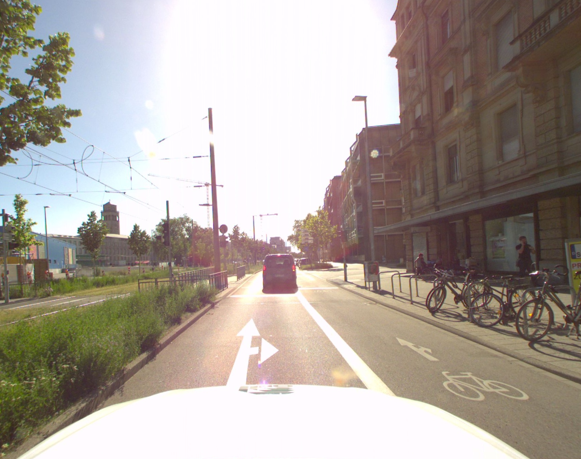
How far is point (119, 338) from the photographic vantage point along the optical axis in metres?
4.11

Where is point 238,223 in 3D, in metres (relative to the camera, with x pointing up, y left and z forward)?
(0.56, 6.03, 37.06)

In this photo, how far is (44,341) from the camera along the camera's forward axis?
3.89 metres

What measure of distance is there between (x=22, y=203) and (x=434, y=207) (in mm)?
34683

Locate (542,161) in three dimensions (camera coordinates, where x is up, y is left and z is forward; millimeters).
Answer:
(2466, -9494, 13815)

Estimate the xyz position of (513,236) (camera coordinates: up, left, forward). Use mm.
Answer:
(-375, -9521, 15253)

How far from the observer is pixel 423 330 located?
6.93m

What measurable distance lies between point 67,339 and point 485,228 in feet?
58.2

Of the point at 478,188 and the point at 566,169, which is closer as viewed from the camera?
the point at 566,169

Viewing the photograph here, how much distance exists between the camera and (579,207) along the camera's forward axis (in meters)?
12.9

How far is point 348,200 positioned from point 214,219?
47.0m

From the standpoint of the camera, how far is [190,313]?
8831 millimetres

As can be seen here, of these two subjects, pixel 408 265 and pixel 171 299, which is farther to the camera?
pixel 408 265

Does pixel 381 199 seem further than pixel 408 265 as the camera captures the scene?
Yes

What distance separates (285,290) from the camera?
1565cm

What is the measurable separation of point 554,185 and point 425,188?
12.0 metres

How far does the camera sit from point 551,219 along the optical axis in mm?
13263

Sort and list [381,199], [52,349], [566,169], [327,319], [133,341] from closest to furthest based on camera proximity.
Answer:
[52,349] < [133,341] < [327,319] < [566,169] < [381,199]

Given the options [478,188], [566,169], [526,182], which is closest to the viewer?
[566,169]

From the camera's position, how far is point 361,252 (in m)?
58.8

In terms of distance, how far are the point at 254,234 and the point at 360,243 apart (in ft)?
63.7

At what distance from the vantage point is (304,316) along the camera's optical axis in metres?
8.74

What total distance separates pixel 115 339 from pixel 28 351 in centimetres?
97
